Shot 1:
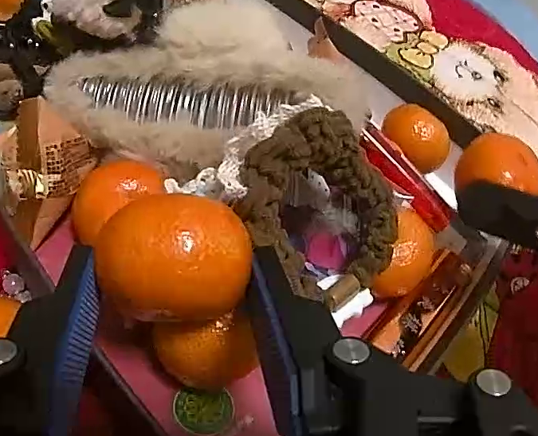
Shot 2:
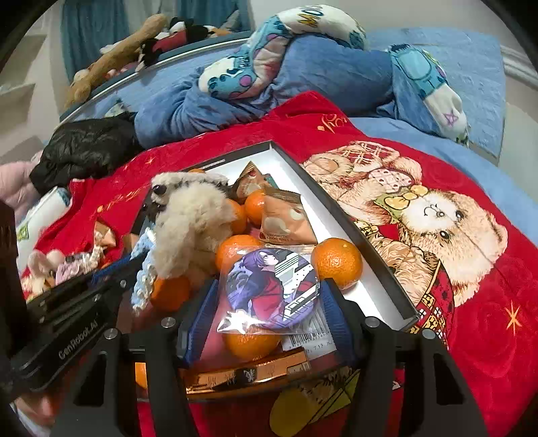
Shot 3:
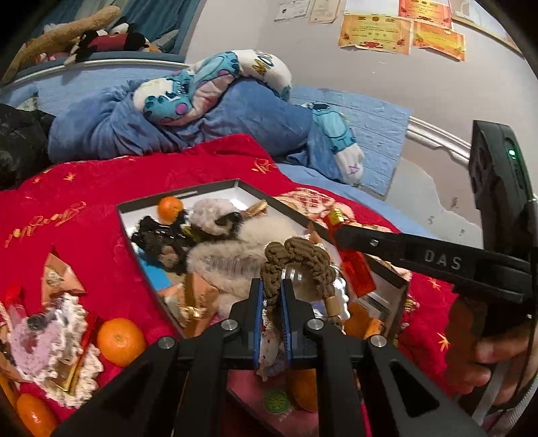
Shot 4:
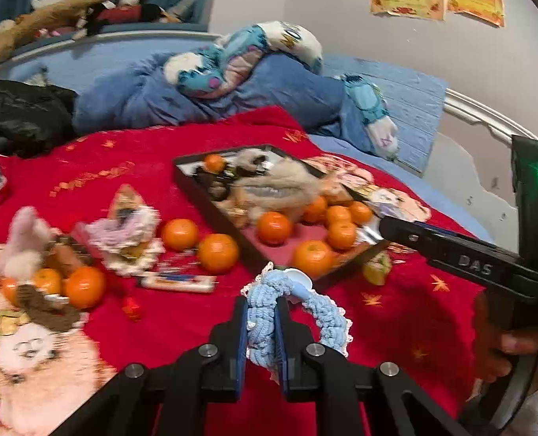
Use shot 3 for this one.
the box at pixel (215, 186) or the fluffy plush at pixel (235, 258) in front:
the fluffy plush
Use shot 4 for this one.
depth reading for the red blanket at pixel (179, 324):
18 centimetres
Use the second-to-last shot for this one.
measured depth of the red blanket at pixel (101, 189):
30 centimetres
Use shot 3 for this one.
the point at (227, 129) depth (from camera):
55 centimetres
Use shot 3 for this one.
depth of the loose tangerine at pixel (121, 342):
10 centimetres
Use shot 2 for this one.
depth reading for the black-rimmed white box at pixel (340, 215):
16 centimetres
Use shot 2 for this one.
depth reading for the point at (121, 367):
5 centimetres
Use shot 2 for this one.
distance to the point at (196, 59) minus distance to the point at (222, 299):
71 centimetres
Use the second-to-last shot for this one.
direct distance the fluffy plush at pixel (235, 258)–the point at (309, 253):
6 centimetres
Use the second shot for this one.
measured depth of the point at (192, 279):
15 centimetres
